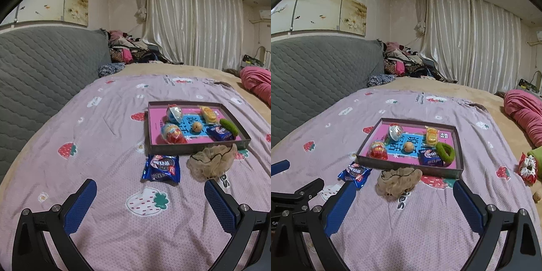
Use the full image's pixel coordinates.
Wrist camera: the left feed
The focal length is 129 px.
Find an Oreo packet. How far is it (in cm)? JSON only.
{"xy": [162, 168], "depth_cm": 25.4}
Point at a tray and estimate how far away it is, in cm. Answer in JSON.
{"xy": [197, 147], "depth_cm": 30.4}
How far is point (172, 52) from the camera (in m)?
2.06
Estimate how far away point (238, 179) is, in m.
0.24
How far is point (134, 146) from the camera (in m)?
0.33
